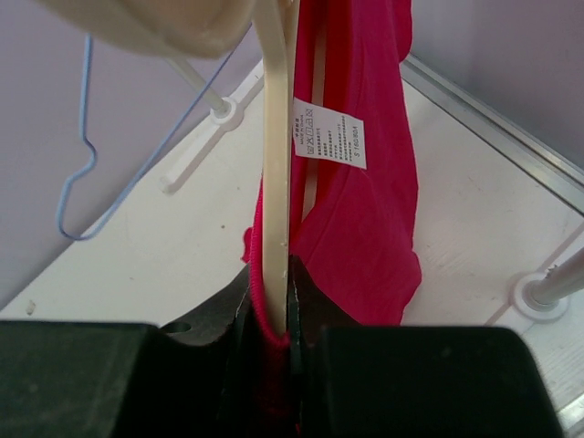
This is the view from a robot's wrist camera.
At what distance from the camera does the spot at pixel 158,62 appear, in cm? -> 59.0 cm
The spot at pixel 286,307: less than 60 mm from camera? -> No
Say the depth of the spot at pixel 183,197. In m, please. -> 0.680 m
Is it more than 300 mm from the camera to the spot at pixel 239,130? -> Yes
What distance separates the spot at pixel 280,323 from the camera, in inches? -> 4.0 in
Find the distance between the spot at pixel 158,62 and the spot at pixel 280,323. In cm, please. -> 61.3 cm
